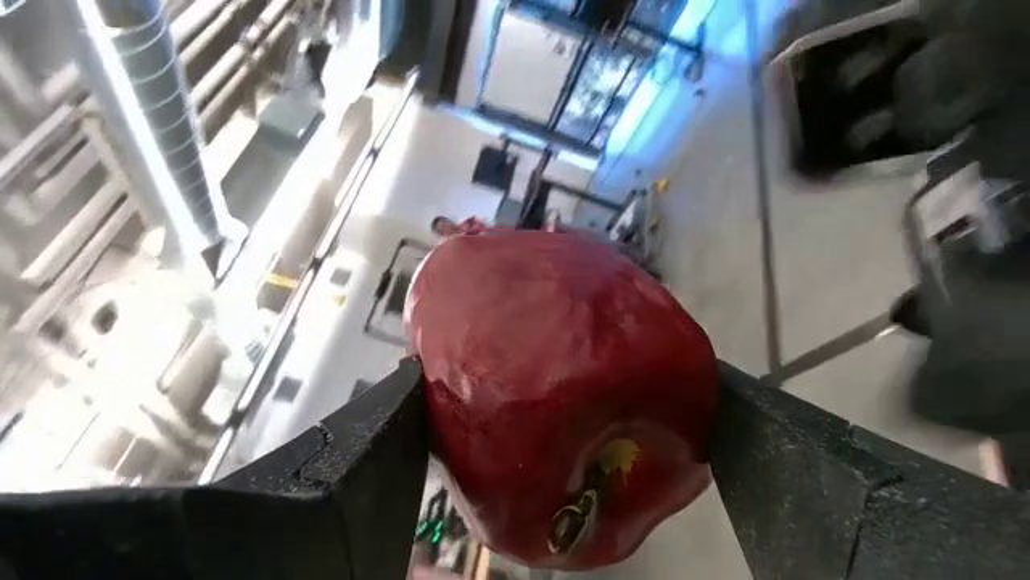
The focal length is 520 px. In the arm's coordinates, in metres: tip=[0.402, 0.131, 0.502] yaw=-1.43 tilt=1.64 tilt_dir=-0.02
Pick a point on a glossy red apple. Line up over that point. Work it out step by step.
Glossy red apple: pixel (564, 410)
Where the gripper would land: (568, 386)
Gap right in the picture ≈ 0.003 m
Gap up in the picture ≈ -0.026 m
Picture right, in the arm's axes = (cos(yaw), sin(yaw)) = (cos(-1.43), sin(-1.43)) = (0.140, -0.990)
Picture up, in the arm's axes = (-sin(yaw), cos(yaw)) = (0.990, 0.140)
Move = gap right × picture right + gap up × picture up = 0.003 × (0.140, -0.990) + (-0.026) × (0.990, 0.140) = (-0.025, -0.007) m
Target = tip + move = (0.402, 0.131) + (-0.025, -0.007) = (0.377, 0.124) m
Length of the move = √((-0.025)² + (-0.007)²) = 0.026 m
Lined up to begin with (within 0.02 m)? 0.026 ≥ 0.02, so no
